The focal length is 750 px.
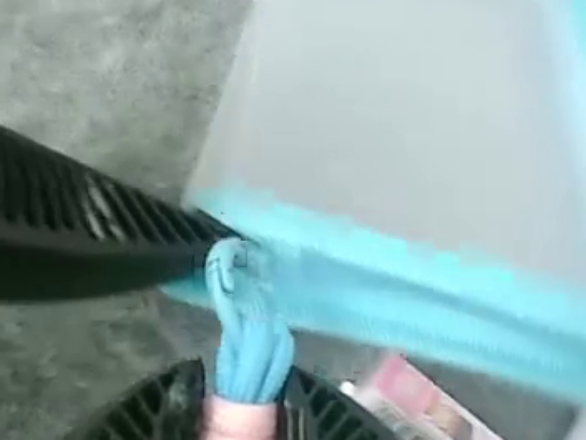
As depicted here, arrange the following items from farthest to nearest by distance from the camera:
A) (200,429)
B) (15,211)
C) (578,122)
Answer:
1. (578,122)
2. (200,429)
3. (15,211)

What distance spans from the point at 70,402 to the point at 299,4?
0.532 ft

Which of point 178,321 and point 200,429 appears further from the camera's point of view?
point 178,321

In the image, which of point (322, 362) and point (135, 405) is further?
point (322, 362)

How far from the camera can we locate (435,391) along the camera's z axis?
0.793 ft

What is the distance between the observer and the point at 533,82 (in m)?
0.298

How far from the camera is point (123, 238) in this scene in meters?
0.119

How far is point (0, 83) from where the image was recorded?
0.266 meters

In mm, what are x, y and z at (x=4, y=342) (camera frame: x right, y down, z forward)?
(-92, 39, 235)

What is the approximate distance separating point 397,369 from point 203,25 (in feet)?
0.480

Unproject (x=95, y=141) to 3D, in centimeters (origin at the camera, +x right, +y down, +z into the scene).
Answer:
(-6.9, -2.7, 26.4)

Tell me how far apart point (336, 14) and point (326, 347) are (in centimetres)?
12.5

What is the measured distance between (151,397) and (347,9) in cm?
20.1

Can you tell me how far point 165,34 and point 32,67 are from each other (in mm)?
49

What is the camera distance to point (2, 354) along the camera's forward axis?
0.234 meters

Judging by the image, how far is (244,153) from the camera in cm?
24.8

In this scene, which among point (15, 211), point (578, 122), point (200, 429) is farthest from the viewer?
point (578, 122)

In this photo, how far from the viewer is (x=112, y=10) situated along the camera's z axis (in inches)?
11.14

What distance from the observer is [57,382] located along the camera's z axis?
234mm

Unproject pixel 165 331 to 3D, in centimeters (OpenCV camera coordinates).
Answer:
(-4.2, 3.7, 24.4)

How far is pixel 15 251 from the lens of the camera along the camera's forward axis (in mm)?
107

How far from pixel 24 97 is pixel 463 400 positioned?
185 millimetres
